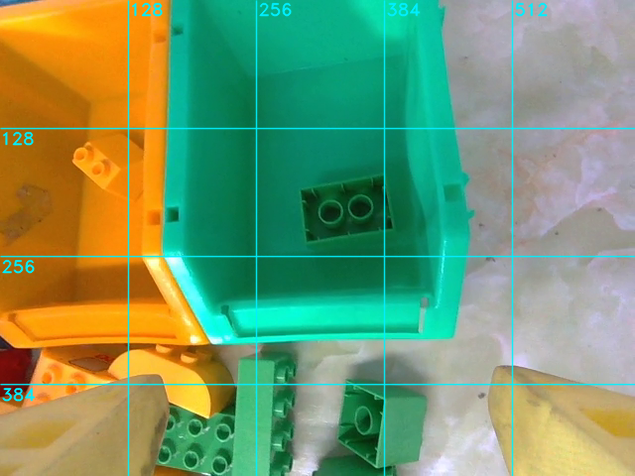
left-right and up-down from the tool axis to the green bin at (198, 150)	2 inches left; 1 inch up.
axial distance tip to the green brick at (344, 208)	5 inches.
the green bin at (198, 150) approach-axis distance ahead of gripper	4 inches.
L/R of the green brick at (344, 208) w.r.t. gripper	Right.
